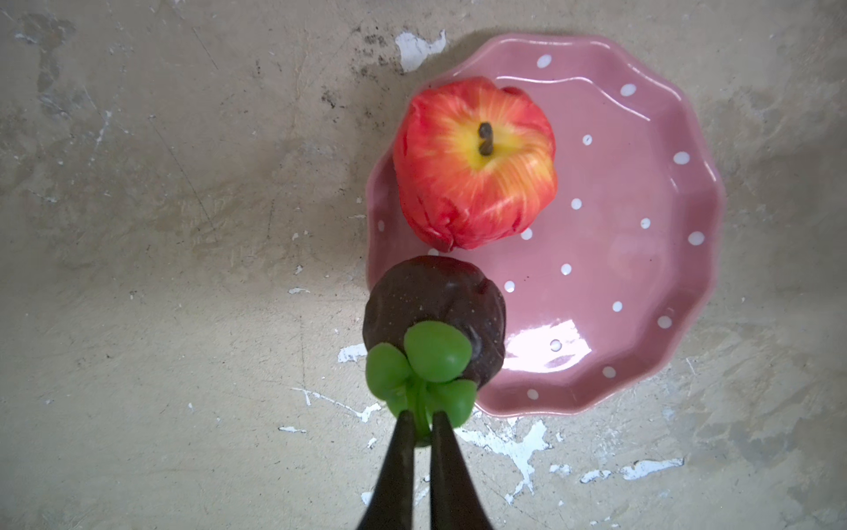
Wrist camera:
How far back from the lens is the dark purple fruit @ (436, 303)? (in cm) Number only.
10.6
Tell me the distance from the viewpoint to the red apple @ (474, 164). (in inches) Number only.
4.2
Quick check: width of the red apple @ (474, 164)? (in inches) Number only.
2.4
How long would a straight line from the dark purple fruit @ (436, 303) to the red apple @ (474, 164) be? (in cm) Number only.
4.9
